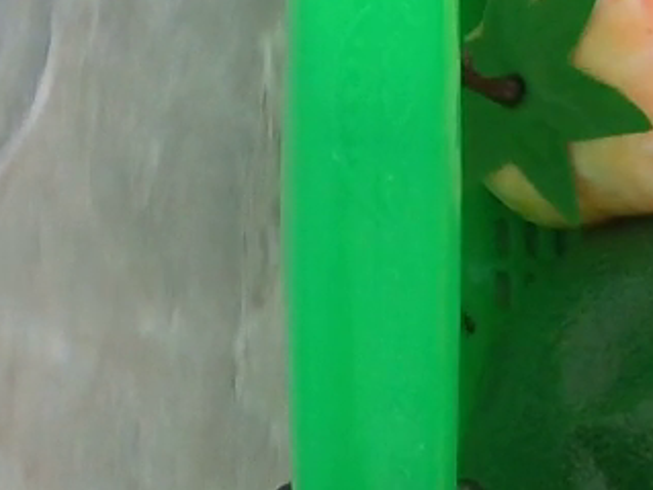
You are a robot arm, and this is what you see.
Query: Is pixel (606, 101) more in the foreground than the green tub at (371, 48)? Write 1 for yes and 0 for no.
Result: 0
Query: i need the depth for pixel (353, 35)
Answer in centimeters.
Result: 7.1 centimeters
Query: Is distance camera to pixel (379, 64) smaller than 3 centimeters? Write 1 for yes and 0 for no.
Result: 0
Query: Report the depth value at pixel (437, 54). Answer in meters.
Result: 0.072 meters
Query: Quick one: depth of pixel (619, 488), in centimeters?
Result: 10.4 centimeters
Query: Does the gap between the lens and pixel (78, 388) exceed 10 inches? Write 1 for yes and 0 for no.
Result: 0
